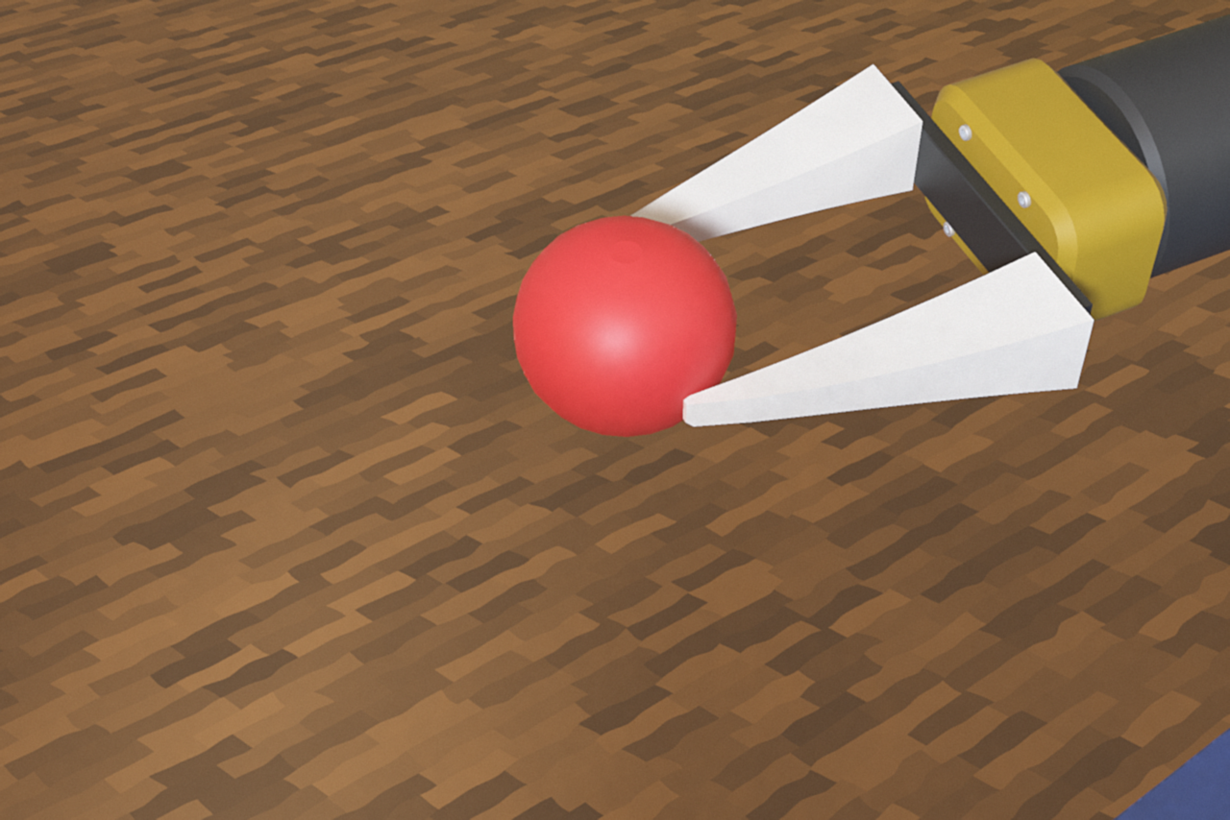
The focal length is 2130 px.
Query: whether the point at (322, 498) is farther from the viewer than the point at (771, 709)
Reply YES or NO.
Result: YES.
Query: Now determine: the point at (522, 203) or the point at (880, 443), which is farther from the camera? Reply in plain English.
Result: I'd go with the point at (522, 203).
Query: how far apart the point at (880, 443) and the point at (522, 203)
Reply in plain English.
Result: It comes to 0.76 meters.
Query: Quick one: depth of the point at (88, 325)? Reply in plain English.
Result: That's 2.47 meters.
Query: The point at (37, 723) and the point at (669, 93): how much farther off is the second one? Reply in plain English.
Result: Approximately 1.30 meters.
Query: Calculate the distance from the point at (771, 709) to the point at (37, 723). Reply in plain English.
Result: Approximately 0.62 meters.
